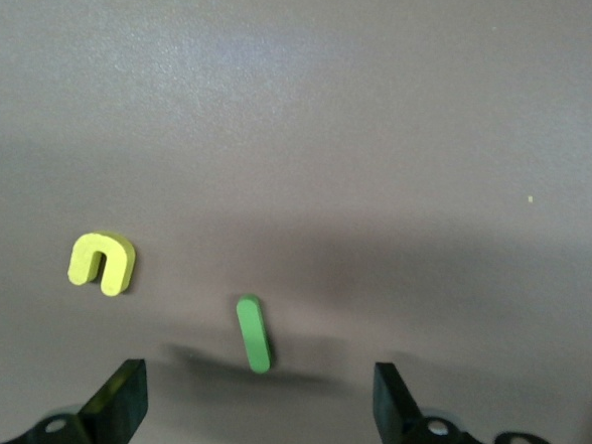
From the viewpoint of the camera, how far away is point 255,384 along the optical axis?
6.66 inches

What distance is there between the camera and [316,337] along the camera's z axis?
0.165 metres

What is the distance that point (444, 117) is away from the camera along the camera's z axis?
0.493 feet

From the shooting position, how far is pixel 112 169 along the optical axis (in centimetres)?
15.7

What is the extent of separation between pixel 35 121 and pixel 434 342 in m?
0.188

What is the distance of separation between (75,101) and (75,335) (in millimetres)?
100

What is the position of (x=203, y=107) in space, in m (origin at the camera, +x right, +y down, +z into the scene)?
(-0.036, -0.045, 0.153)

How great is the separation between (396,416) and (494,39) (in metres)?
0.137

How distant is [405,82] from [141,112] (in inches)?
4.07

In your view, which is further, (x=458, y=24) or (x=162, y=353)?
(x=162, y=353)

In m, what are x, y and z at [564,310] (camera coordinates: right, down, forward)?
(0.110, 0.036, 0.159)

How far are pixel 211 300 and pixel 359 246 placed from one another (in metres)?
0.066

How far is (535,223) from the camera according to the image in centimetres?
15.5

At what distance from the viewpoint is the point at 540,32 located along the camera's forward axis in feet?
0.475

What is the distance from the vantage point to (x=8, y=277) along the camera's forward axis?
16.6 cm

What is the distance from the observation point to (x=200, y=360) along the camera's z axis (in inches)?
6.63

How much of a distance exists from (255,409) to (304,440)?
0.087 ft

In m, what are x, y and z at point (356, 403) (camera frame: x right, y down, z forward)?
(0.027, 0.079, 0.169)

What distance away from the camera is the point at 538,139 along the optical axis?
150 mm

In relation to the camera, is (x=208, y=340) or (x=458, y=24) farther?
(x=208, y=340)
